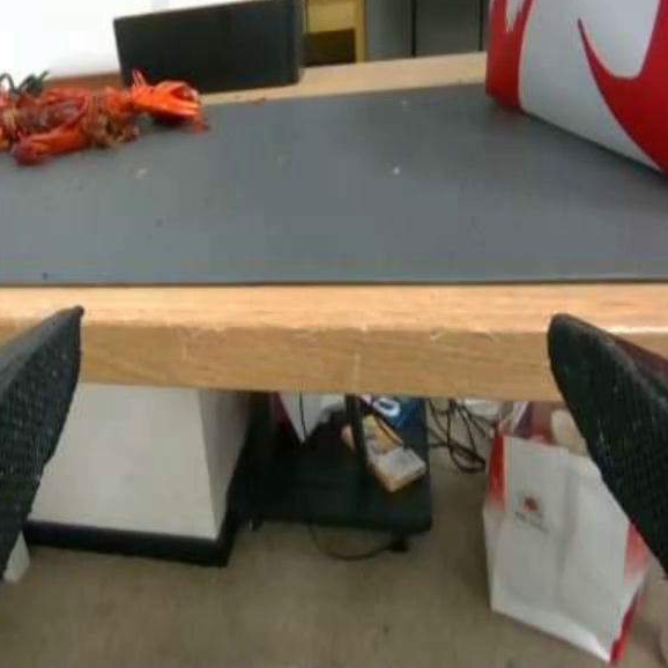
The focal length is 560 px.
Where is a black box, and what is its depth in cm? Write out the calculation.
Position in the image: (207, 42)
Edge pixels: (118, 59), (303, 38)
Apparent size = √((303 - 118)² + (59 - 38)²) = 186 px
Actual size ≈ 23.9 cm
Depth = focal length · actual size / apparent size = 560 · 23.9 / 186 = 72.0 cm
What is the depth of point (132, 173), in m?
0.41
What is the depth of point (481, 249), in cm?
23.7
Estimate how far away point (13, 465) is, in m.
0.09
